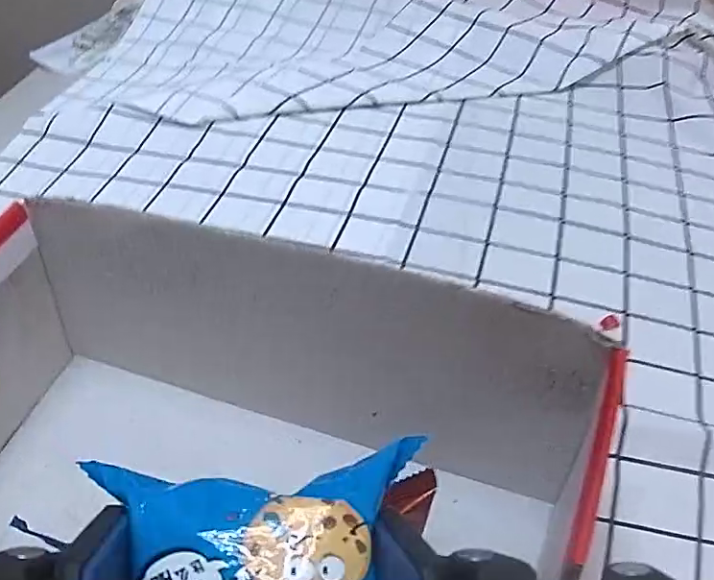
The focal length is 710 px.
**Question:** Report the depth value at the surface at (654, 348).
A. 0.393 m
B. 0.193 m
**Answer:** A

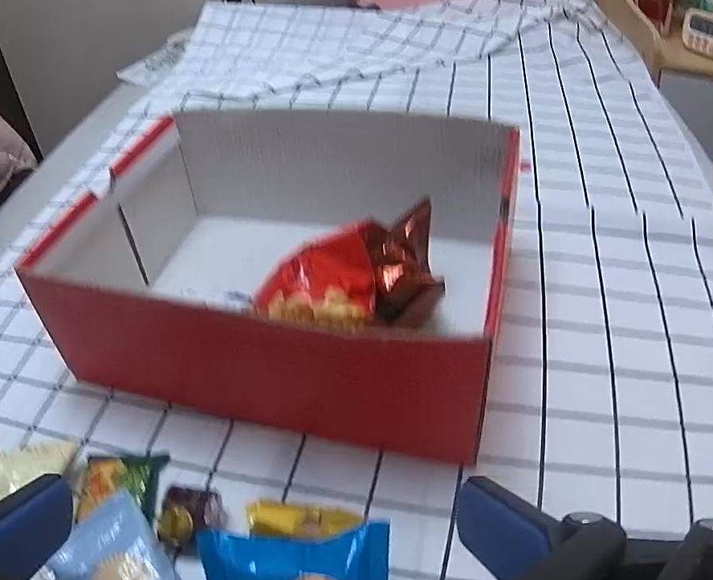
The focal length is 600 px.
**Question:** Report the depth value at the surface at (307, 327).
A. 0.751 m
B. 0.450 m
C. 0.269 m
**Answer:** C

